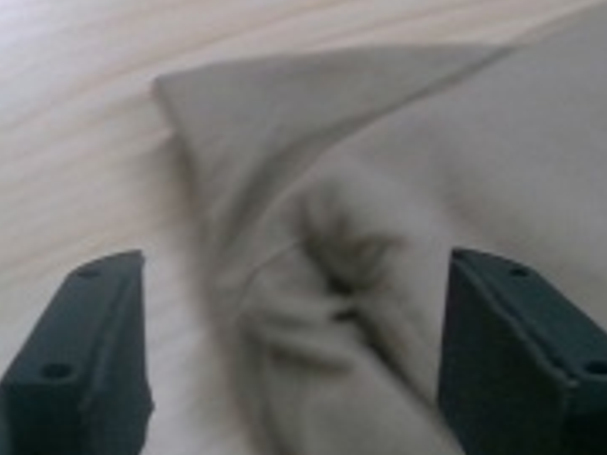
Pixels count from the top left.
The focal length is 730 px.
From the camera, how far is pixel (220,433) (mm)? It's 144 mm away.
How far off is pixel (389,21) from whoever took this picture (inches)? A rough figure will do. Roughly 10 in.
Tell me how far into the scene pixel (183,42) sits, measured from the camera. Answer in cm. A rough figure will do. Depth: 21 cm.
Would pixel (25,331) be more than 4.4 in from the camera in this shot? Yes
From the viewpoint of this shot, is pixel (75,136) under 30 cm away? Yes
